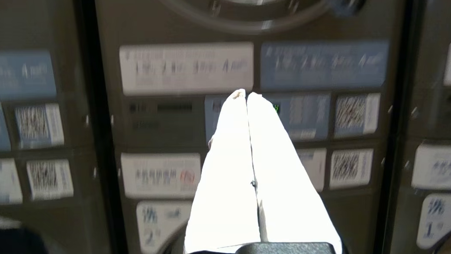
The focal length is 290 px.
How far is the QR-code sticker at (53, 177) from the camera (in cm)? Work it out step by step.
Physical span ≈ 9.7 cm
Edges: (29, 181), (70, 176)
Span in the image = sqrt((70 - 29)^2 + (181 - 176)^2) = 41 px
Depth = focal length * physical span / span in the image = 290 * 9.7 / 41 = 68.6 cm
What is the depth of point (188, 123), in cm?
64.5
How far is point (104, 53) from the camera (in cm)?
62.1
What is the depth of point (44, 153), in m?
0.667
